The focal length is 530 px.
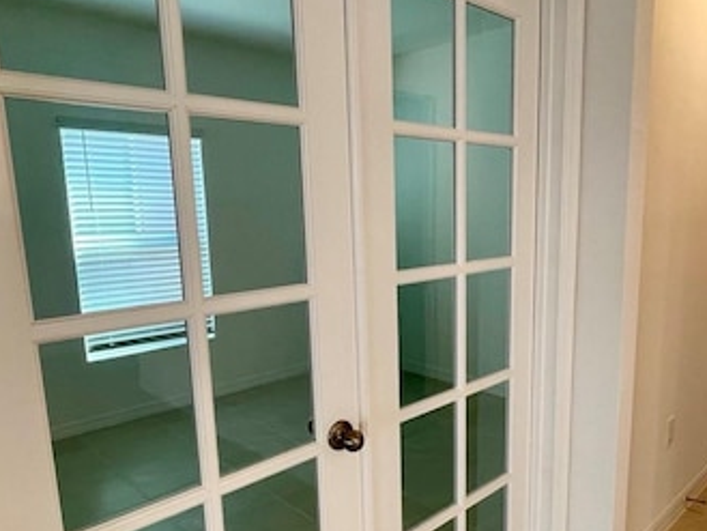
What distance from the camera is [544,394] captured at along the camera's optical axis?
1594 millimetres

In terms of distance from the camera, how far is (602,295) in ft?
4.94

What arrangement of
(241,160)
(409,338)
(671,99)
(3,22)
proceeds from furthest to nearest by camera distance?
(671,99) > (409,338) > (241,160) > (3,22)

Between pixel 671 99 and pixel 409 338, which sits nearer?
pixel 409 338

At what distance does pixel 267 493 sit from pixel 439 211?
2.52 ft

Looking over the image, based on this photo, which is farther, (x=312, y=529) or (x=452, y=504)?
(x=452, y=504)

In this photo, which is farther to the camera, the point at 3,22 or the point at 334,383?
the point at 334,383

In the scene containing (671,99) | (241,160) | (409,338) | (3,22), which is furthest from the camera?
(671,99)

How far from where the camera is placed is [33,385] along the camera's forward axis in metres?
0.81

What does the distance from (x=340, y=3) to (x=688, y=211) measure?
1670 mm

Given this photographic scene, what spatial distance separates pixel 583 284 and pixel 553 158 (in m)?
0.39

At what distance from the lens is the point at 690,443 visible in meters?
2.27

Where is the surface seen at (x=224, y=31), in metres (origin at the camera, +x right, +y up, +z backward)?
(-0.22, 0.41, -1.02)

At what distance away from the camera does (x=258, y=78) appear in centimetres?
104

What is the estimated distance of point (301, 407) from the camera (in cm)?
112

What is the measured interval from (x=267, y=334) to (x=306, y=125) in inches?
16.5

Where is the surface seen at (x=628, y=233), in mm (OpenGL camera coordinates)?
(792, 86, -1442)

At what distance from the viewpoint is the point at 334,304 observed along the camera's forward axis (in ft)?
3.71

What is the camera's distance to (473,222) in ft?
4.62

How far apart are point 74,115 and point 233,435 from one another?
60cm

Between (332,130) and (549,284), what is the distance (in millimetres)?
857

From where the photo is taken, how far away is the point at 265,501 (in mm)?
1095

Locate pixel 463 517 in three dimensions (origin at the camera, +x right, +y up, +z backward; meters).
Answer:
(0.32, -0.73, -1.45)
